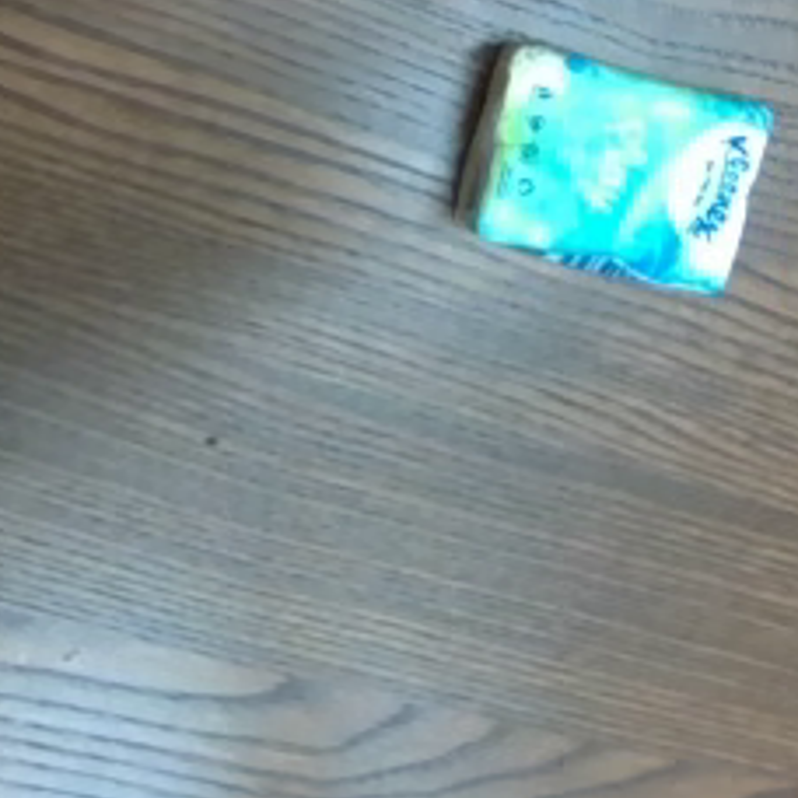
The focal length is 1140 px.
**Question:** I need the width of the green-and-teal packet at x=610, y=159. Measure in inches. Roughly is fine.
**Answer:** 2 inches

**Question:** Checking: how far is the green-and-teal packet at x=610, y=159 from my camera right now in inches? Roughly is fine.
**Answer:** 12 inches

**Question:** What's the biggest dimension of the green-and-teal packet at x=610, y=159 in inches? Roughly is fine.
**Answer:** 3 inches

